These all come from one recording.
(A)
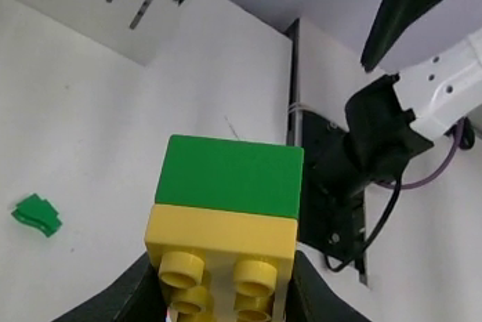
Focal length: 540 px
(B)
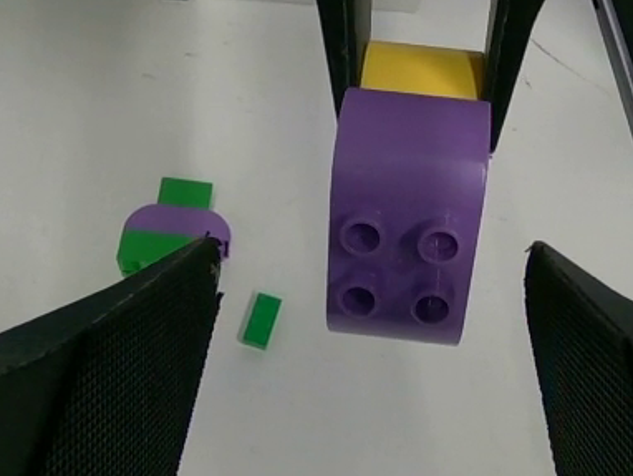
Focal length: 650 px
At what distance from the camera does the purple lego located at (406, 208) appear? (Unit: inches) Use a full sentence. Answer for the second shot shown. The image puts the purple lego located at (406, 208) at a depth of 5.2 inches.
